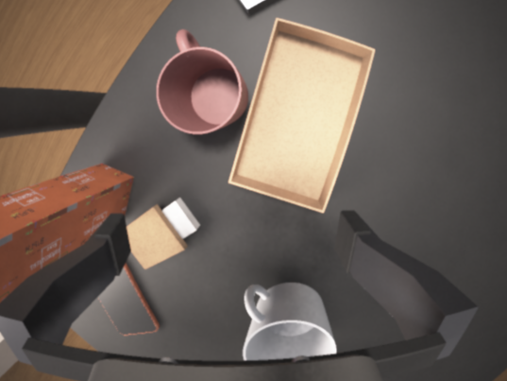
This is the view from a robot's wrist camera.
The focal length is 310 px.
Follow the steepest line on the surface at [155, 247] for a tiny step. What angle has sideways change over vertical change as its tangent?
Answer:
Around 73°.
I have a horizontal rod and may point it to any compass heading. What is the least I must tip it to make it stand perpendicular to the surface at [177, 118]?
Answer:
Around 2°.
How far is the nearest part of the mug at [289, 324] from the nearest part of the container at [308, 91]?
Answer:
Around 10 cm.
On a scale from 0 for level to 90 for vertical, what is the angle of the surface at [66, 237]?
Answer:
Around 90°.
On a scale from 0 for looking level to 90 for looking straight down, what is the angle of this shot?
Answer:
Around 75°.
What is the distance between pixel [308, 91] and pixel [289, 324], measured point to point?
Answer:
Around 29 cm.
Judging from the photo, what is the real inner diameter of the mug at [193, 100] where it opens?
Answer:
Around 7 cm.
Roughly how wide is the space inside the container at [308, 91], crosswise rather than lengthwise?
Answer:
Around 9 cm.
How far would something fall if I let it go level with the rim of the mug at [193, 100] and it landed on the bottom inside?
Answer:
Around 8 cm.
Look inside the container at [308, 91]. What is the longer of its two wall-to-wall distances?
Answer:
Around 16 cm.
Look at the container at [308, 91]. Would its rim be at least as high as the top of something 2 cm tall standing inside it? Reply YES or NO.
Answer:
YES.
